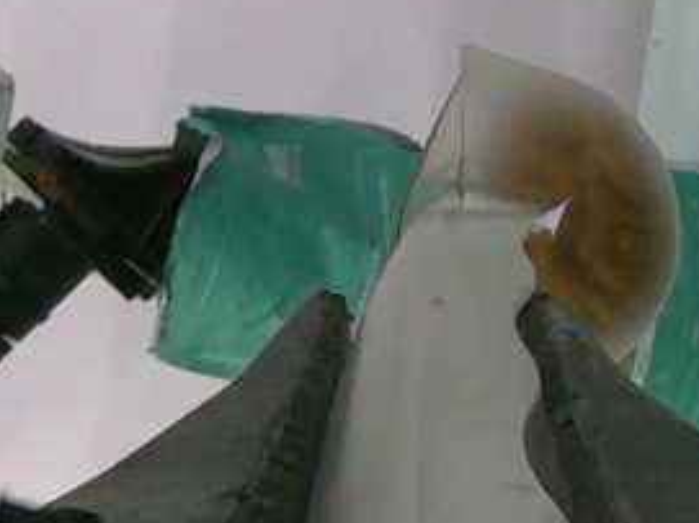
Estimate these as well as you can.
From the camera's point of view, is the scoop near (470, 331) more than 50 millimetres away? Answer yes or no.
yes
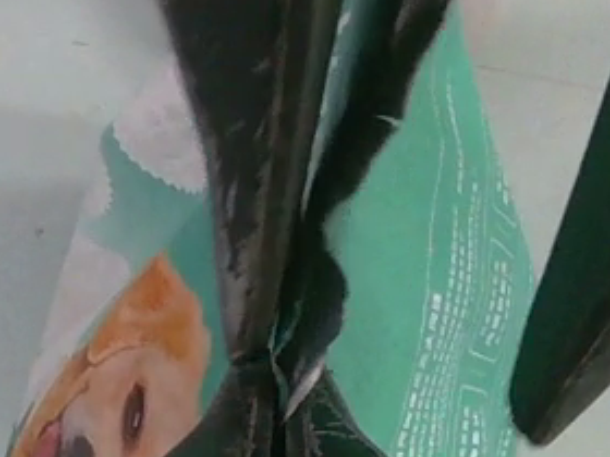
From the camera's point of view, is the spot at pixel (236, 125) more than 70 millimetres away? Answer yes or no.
yes
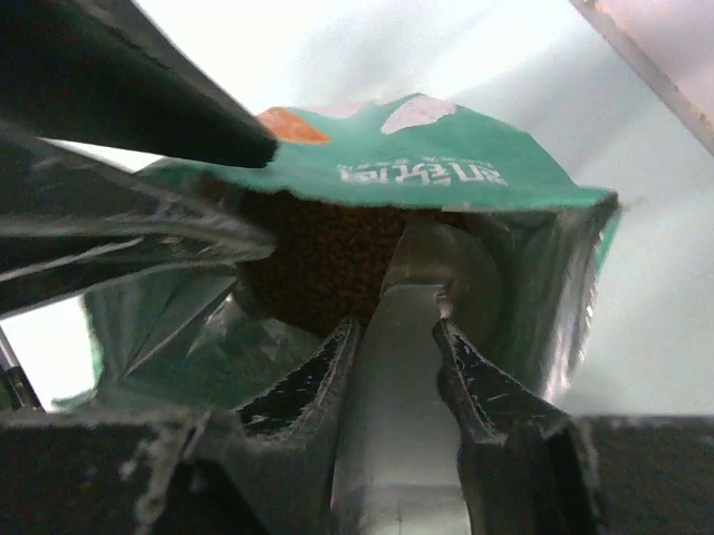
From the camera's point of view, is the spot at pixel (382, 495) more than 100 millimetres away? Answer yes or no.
no
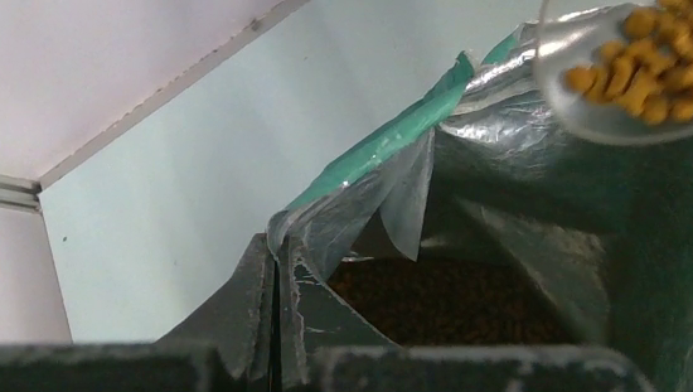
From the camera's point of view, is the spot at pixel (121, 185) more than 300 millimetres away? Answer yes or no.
yes
